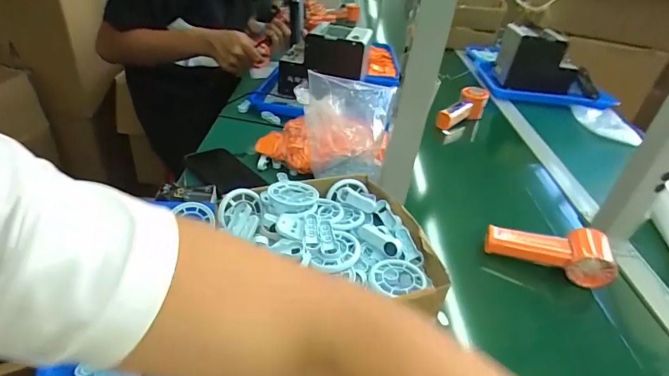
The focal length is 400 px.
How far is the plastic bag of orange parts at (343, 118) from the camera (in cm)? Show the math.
Endpoints: (338, 77), (321, 178)
Physical size ≈ 16.1 cm
Size in pixels = √((338 − 321)² + (178 − 77)²) = 102 px
Depth = focal length × physical size / size in pixels = 400 × 16.1 / 102 = 63.1 cm
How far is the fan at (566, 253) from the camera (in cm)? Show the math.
Endpoints: (485, 252), (613, 255)
Physical size ≈ 16.8 cm
Size in pixels = √((613 − 485)² + (255 − 252)²) = 128 px
Depth = focal length × physical size / size in pixels = 400 × 16.8 / 128 = 52.5 cm
